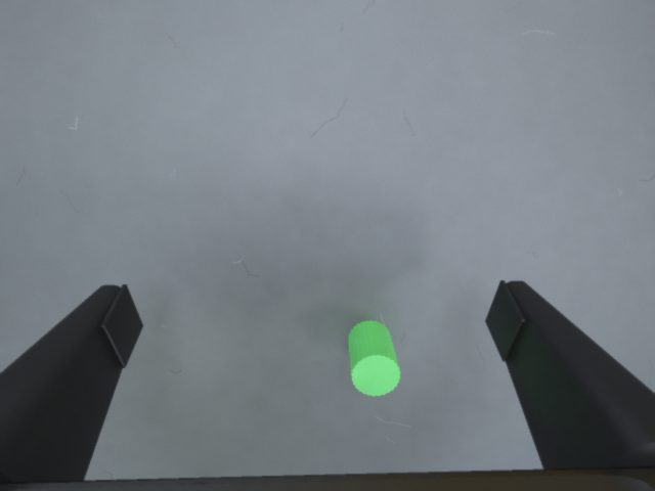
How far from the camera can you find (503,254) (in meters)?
0.14

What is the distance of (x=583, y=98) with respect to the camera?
12.0 centimetres

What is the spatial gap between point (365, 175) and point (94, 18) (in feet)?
0.29

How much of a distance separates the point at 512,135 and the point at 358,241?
5.8cm

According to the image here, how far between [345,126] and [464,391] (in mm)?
109

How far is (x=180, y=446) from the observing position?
163 millimetres

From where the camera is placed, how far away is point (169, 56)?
0.382 ft

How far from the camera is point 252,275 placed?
0.455 ft

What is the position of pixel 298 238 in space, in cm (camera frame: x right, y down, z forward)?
(-1.0, -0.2, 13.4)

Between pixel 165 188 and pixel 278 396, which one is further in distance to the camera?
pixel 278 396

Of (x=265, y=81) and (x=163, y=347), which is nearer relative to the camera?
(x=265, y=81)

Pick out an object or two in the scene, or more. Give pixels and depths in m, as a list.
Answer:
- cap (373, 359): 0.125 m

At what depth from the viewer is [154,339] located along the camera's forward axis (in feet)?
0.48

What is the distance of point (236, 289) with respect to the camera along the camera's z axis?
0.14 metres

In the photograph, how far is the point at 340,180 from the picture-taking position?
0.420 feet

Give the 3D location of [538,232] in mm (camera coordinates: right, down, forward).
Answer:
(71, -4, 134)

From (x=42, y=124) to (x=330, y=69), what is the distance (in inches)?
3.52
